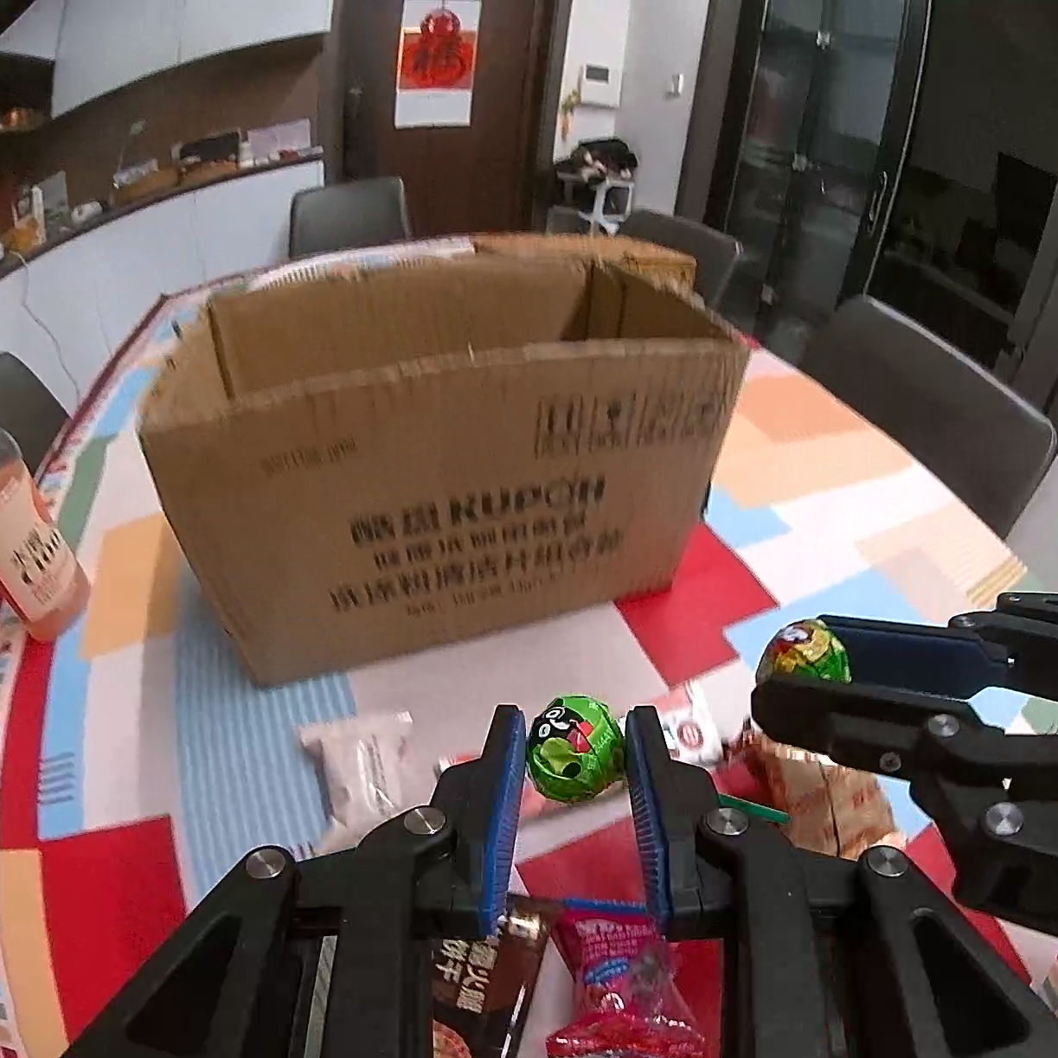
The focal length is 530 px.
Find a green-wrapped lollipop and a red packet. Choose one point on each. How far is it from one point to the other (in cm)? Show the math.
Green-wrapped lollipop: at (575, 745), depth ≈ 11.9 cm
Red packet: at (625, 986), depth ≈ 13.7 cm
Gap across the image ≈ 9.5 cm
Depth gap = 13.7 - 11.9 = 1.8 cm
Total distance = √(gap across the image² + depth gap²) = √(9.5² + 1.8²) = 9.7 cm
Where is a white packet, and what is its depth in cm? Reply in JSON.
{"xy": [360, 764], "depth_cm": 18.8}
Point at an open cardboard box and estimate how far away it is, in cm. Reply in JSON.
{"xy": [442, 483], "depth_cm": 18.3}
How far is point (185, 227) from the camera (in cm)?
110.3
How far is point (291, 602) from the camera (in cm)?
19.4
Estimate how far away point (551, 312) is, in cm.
29.2
